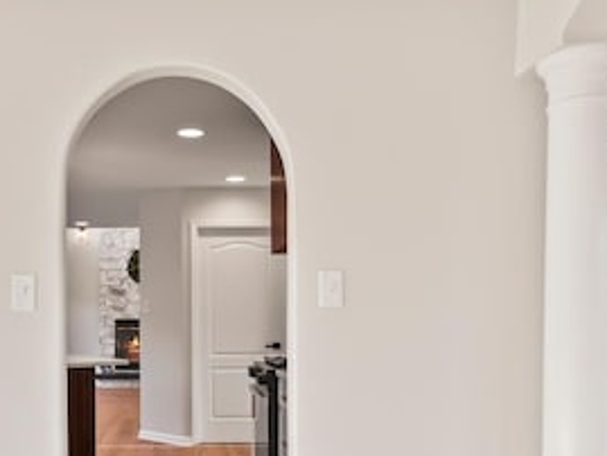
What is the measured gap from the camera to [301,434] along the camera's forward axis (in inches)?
107

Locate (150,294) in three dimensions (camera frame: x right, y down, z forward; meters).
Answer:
(-1.49, 0.64, 7.31)

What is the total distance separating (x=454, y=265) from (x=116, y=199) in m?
5.69

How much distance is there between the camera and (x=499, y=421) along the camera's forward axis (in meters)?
2.86

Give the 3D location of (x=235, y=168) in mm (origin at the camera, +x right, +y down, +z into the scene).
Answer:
(-583, -488, 6509)

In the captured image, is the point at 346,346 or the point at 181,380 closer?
the point at 346,346

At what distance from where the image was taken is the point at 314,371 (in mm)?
2755

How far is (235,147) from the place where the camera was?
5695 mm

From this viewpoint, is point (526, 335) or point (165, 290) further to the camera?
point (165, 290)

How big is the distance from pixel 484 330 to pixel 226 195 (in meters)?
4.73

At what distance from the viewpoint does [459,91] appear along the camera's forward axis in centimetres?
295

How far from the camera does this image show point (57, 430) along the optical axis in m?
2.56

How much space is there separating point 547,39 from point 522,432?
4.36 ft

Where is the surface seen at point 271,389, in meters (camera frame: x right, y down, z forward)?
(-0.18, 0.92, 4.36)

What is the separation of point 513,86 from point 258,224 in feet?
14.9

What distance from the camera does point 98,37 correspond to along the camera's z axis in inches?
108

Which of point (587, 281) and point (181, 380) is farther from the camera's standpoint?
point (181, 380)

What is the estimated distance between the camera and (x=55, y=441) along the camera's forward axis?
8.37 feet

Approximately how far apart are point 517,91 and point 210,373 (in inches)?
190

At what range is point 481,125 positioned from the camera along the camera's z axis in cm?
296

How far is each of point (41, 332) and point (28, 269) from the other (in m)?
0.23
